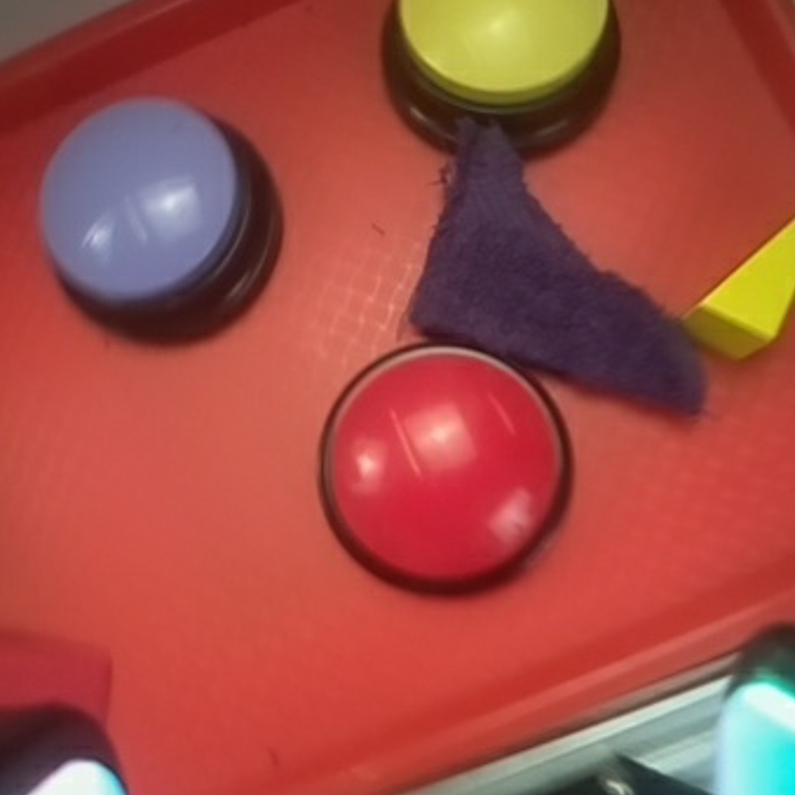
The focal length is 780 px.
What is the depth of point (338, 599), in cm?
27.4
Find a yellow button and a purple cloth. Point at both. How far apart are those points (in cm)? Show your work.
Yellow button: pixel (500, 8), depth ≈ 25.5 cm
Purple cloth: pixel (535, 289), depth ≈ 26.6 cm
Gap in the image plane ≈ 9.5 cm
Depth gap = 26.6 − 25.5 = 1.1 cm
Distance = √(gap in the image plane² + depth gap²) = √(9.5² + 1.1²) = 9.6 cm
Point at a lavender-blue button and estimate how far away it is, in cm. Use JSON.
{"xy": [146, 200], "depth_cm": 26.0}
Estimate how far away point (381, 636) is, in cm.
27.2
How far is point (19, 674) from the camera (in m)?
0.276
